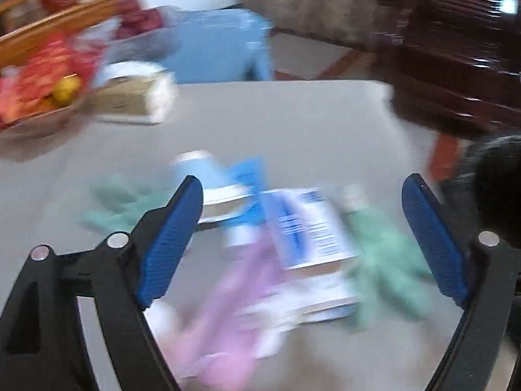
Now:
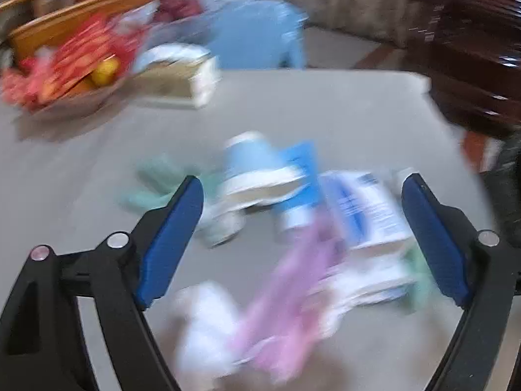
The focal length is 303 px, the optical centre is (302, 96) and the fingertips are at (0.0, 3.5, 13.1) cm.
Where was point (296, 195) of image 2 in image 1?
[243, 213]
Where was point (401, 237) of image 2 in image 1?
[342, 257]
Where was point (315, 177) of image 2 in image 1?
[259, 195]
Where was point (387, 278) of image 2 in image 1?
[329, 298]
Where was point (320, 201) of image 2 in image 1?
[263, 220]
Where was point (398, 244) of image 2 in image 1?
[339, 264]
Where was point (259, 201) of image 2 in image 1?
[207, 219]
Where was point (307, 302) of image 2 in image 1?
[248, 320]
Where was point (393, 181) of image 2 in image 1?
[339, 198]
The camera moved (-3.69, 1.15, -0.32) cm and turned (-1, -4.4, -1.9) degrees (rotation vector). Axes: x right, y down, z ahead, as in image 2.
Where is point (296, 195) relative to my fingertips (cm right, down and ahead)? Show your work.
Same point in image 1: (243, 213)
Lens distortion: too large to triangulate
Depth by eye ≈ 29.7 cm
Right of the camera ≈ -0.6 cm
Down from the camera ≈ 10.2 cm
From the fingertips = (right, down, depth) - fingertips = (-0.6, 10.2, 29.7) - (0.0, 3.5, 13.1) = (-0.6, 6.7, 16.6) cm
Between the fingers? no
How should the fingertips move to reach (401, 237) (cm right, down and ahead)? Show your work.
Same point in image 1: (342, 257)
Lens distortion: too large to triangulate
Depth by eye ≈ 21.7 cm
Right of the camera ≈ 8.0 cm
Down from the camera ≈ 11.5 cm
From the fingertips = (right, down, depth) - fingertips = (8.0, 11.5, 21.7) - (0.0, 3.5, 13.1) = (8.0, 8.0, 8.6) cm
Between the fingers? no
